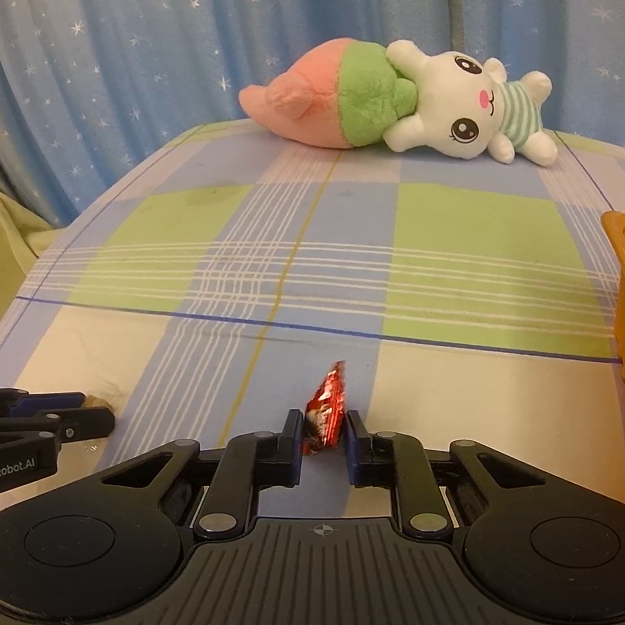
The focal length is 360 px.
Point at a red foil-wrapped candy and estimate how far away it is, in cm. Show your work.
Location: (326, 414)
Endpoints: (306, 406), (344, 408)
Size in the image = sqrt((344 - 306)^2 + (408 - 406)^2) = 38 px
Real size ≈ 1.4 cm
Distance = focal length * real size / size in the image = 360 * 1.4 / 38 = 13.3 cm
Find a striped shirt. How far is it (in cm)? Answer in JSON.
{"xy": [520, 112], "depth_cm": 28.5}
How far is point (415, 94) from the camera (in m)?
0.294
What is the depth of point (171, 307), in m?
0.250
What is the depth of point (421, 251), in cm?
24.4
